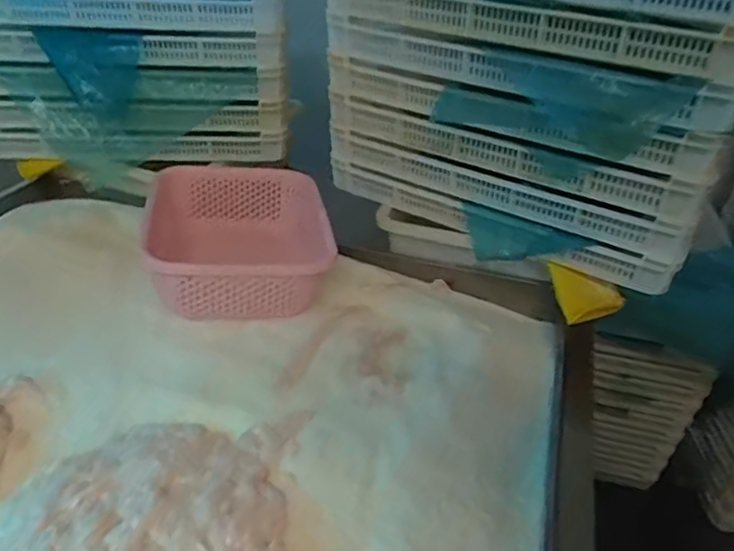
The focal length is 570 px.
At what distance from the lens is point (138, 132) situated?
3.414ft

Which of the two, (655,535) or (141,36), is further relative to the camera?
(655,535)

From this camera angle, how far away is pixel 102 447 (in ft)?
1.995

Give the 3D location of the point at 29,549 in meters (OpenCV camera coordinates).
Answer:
(-0.283, 0.229, 0.475)

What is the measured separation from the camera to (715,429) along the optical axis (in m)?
1.558

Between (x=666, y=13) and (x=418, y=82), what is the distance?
341 millimetres

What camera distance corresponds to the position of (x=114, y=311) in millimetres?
782

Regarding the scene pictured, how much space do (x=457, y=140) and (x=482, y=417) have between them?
0.407 meters

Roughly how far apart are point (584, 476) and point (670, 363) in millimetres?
752

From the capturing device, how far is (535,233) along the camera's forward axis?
2.759 ft

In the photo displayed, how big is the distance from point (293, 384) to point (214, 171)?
0.434m

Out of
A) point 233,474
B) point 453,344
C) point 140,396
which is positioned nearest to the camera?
point 233,474

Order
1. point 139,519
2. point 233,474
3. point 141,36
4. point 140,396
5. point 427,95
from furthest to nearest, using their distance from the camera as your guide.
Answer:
point 141,36 → point 427,95 → point 140,396 → point 233,474 → point 139,519

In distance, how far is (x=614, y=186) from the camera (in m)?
0.748

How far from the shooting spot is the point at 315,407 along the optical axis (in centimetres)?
68.1

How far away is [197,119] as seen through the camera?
3.466 ft

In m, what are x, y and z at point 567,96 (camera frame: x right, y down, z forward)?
(0.248, -0.221, 0.702)

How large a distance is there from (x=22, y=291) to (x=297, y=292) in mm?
413

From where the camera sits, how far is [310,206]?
935 millimetres

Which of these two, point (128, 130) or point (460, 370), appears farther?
point (128, 130)

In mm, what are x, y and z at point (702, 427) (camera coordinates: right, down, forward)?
(925, 417, 1562)

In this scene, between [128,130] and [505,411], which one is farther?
[128,130]

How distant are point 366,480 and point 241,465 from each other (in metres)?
0.130
